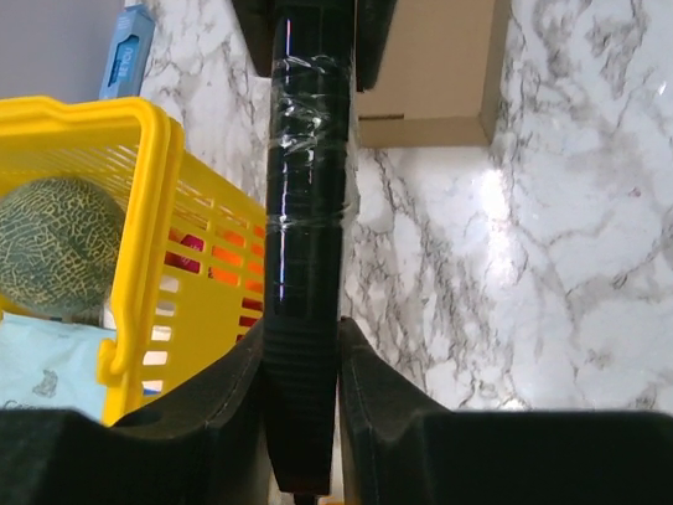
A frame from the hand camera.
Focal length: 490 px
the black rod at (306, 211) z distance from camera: 10.1 cm
